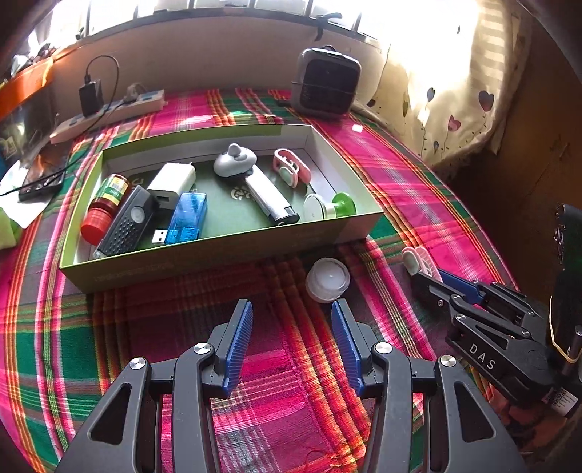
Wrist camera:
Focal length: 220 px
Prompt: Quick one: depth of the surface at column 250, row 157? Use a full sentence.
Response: By my estimate, the surface at column 250, row 157 is 19.4 cm from the camera.

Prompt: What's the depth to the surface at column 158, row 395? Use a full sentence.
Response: The surface at column 158, row 395 has a depth from the camera of 5.9 cm.

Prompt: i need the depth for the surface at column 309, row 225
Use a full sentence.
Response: From where the picture was taken, the surface at column 309, row 225 is about 14.3 cm away.

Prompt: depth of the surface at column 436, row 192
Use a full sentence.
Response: From where the picture was taken, the surface at column 436, row 192 is about 29.1 cm away.

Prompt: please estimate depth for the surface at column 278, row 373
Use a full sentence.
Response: The camera is separated from the surface at column 278, row 373 by 11.5 cm.

